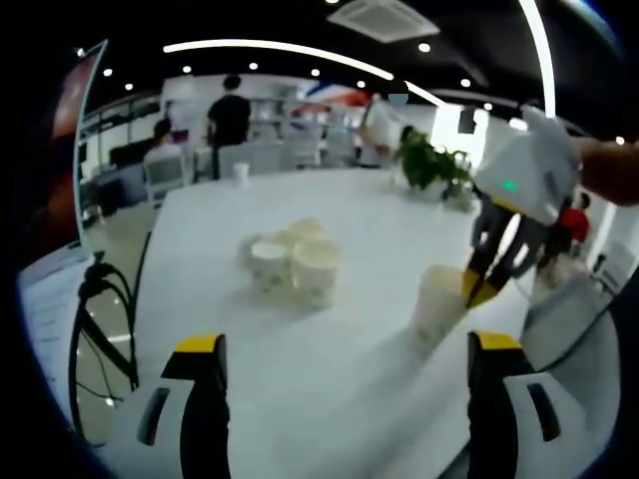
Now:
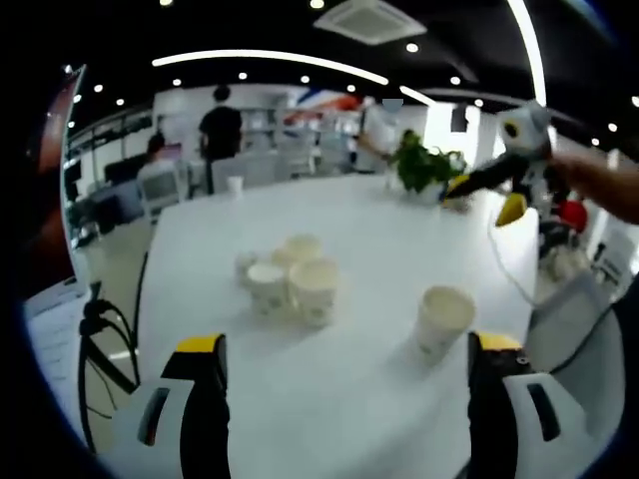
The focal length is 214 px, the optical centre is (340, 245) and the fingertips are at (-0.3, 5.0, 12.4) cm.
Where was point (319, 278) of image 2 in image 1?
[322, 258]
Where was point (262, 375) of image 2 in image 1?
[259, 352]
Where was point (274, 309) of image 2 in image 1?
[275, 287]
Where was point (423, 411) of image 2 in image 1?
[420, 398]
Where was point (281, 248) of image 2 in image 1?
[285, 230]
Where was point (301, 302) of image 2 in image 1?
[301, 283]
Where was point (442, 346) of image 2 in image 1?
[441, 330]
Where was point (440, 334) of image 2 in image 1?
[439, 317]
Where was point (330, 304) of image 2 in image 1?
[331, 285]
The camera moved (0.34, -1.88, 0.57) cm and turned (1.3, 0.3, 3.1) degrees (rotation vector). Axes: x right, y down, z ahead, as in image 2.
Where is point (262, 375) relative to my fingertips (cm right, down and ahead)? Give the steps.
In image 1: (259, 352)
Lens distortion: too large to triangulate
Depth ≈ 21.7 cm
Right of the camera ≈ -9.8 cm
Down from the camera ≈ 16.2 cm
From the fingertips = (right, down, depth) - fingertips = (-9.8, 16.2, 21.7) - (-0.3, 5.0, 12.4) = (-9.5, 11.2, 9.3) cm
Would the fingertips close on that exact spot? no
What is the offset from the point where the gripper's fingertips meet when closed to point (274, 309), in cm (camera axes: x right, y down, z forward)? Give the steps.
In image 1: (275, 287)
Lens distortion: too large to triangulate
Depth ≈ 27.9 cm
Right of the camera ≈ -9.3 cm
Down from the camera ≈ 9.0 cm
From the fingertips = (right, down, depth) - fingertips = (-9.3, 9.0, 27.9) - (-0.3, 5.0, 12.4) = (-9.0, 4.0, 15.5) cm
Would the fingertips close on that exact spot? no
